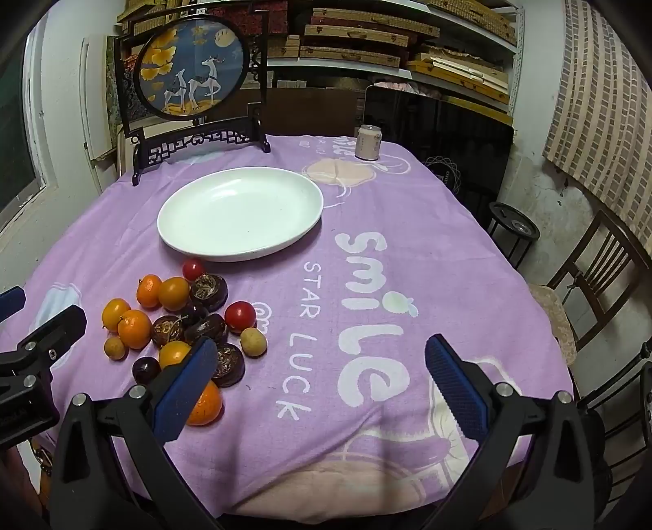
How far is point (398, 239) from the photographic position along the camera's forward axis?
0.357m

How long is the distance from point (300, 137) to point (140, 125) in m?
1.140

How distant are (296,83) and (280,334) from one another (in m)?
1.354

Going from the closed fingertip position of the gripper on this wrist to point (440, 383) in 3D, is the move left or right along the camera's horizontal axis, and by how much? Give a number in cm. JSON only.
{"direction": "right", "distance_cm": 4.8}

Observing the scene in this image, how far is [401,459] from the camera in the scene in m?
0.143

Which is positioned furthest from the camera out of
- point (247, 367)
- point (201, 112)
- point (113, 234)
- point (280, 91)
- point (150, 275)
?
point (280, 91)

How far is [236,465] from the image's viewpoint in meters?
0.136

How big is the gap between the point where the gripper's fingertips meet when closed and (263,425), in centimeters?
10.8

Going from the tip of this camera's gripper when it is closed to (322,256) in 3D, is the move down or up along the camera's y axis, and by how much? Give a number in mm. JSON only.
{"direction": "up", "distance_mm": 50}

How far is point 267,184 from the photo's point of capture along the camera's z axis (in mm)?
436

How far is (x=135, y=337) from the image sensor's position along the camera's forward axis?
18.7cm

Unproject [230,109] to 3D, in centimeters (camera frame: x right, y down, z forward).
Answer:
(-50.4, -85.4, 110.0)

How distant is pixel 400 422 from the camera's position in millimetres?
167

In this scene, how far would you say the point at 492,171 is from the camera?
123.3cm

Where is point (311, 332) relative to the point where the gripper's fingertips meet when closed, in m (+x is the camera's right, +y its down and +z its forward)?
(-0.013, 0.028, 0.111)

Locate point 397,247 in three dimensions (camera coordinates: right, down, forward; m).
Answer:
(0.106, -0.026, 0.344)

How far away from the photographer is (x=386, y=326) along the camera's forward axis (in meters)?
0.248

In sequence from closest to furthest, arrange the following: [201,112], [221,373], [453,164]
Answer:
[221,373]
[201,112]
[453,164]

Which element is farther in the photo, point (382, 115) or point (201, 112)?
point (382, 115)

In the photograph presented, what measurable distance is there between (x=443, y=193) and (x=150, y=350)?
22.25 inches

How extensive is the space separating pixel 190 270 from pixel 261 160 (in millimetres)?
413

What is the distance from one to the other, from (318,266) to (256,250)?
0.261 ft

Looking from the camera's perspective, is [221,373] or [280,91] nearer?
[221,373]

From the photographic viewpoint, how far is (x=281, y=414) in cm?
17.5

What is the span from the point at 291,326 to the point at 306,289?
2.05 inches

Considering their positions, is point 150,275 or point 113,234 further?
point 113,234

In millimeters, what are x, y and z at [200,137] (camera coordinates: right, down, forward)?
(-338, -356, 569)
